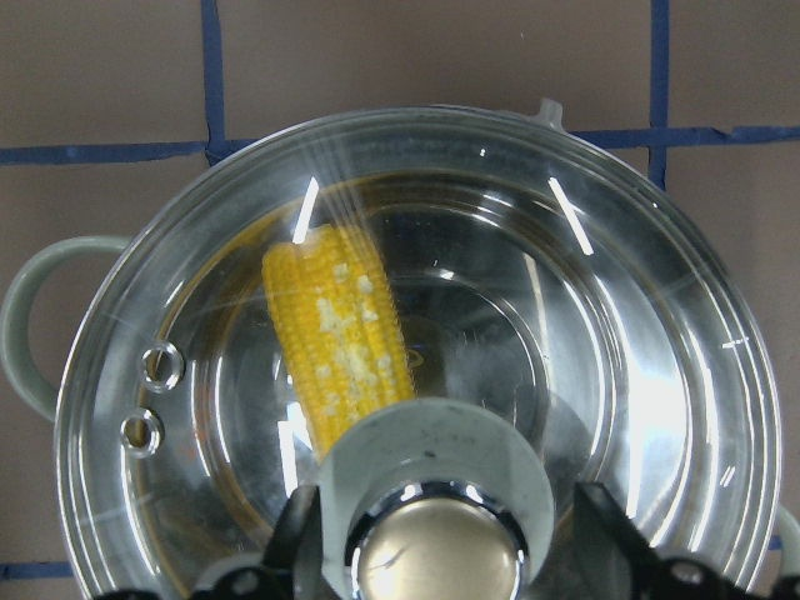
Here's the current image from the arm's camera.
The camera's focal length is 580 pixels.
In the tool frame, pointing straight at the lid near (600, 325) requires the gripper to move up.
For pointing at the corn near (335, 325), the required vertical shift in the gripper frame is up.
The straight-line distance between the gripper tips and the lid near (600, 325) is 11.0 centimeters.
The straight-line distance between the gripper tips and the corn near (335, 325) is 9.4 centimeters.
